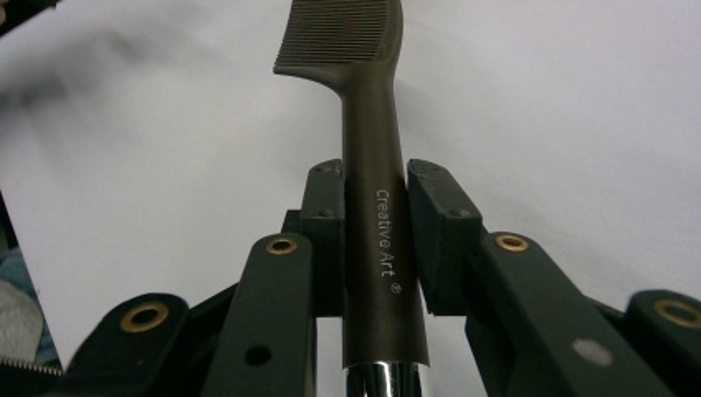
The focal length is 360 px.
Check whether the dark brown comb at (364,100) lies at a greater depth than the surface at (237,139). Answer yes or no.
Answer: No.
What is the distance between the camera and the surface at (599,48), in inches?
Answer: 7.9 in.
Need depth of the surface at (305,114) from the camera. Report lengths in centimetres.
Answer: 23.0 cm.
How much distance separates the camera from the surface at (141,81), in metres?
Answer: 0.304 m.
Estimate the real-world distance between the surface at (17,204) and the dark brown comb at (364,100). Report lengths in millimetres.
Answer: 291 mm.
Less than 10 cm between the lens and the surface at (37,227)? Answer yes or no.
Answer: No.
